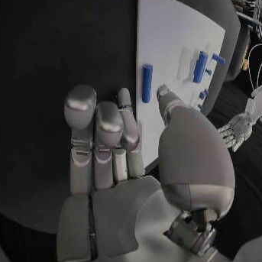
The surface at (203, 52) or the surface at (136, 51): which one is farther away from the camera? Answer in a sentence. In this photo, of the surface at (203, 52) and the surface at (136, 51), the more distant one is the surface at (203, 52).
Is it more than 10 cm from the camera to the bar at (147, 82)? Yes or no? Yes
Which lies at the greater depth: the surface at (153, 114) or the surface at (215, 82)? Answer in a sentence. Of the surface at (153, 114) and the surface at (215, 82), the one with the larger depth is the surface at (215, 82).
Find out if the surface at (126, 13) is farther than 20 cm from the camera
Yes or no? No
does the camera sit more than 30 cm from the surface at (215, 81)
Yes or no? Yes
